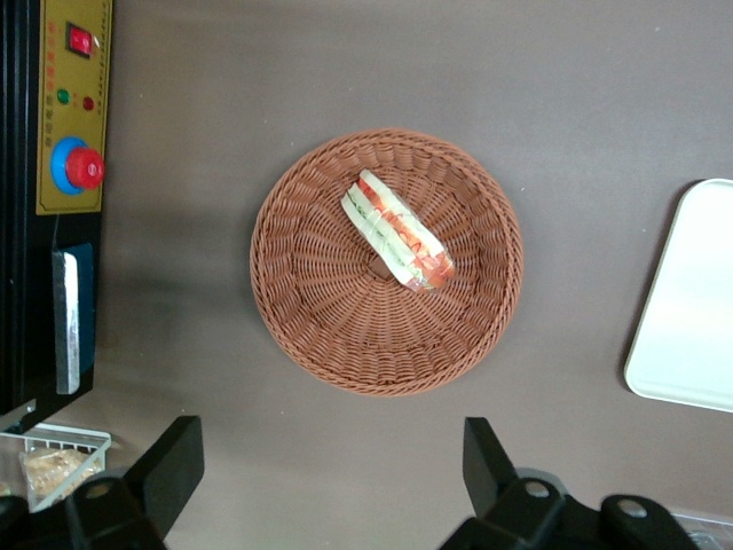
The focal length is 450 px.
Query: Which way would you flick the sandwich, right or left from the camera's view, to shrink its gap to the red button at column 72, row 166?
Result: left
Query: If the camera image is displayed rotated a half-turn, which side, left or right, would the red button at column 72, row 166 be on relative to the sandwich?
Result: right
